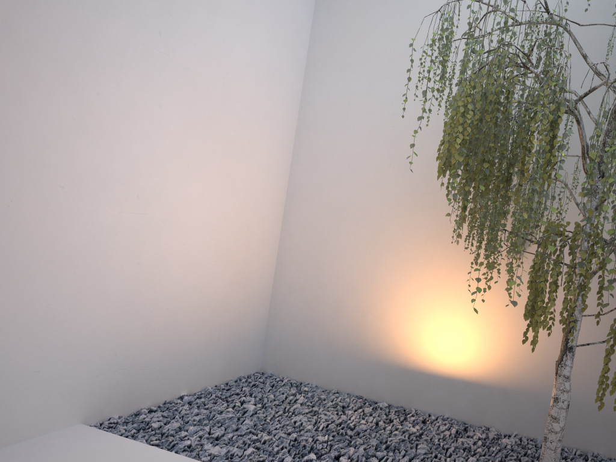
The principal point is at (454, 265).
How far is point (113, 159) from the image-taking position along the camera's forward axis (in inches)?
101

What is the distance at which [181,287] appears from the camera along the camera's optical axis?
3.15 metres

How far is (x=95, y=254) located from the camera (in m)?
2.57

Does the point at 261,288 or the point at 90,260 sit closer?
the point at 90,260

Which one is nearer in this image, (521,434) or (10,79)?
(10,79)

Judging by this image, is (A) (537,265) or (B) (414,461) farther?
(B) (414,461)

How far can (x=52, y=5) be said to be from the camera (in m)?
2.19

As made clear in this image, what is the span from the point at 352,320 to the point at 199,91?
185 cm

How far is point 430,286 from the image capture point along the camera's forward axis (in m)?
3.68

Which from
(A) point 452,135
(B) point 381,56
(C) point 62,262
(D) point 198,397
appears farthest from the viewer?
(B) point 381,56

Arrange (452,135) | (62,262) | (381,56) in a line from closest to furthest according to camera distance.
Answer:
(452,135)
(62,262)
(381,56)

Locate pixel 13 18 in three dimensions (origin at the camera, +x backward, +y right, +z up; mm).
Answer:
(-2058, -1797, 1002)

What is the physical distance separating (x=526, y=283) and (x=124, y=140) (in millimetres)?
2508

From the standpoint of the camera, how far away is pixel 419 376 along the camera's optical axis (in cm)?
370

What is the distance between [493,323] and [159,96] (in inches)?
97.1

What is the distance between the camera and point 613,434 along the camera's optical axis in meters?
3.33

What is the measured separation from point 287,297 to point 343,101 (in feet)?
5.17

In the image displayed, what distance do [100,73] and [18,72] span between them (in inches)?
14.5

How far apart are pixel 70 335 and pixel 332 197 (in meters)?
1.90

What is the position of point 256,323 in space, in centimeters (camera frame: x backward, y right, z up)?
(-393, -150, -45)

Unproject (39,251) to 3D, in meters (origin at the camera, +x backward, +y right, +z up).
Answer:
(-2.31, -1.88, 0.06)

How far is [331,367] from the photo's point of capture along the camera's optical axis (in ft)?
12.8

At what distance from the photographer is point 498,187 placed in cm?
214
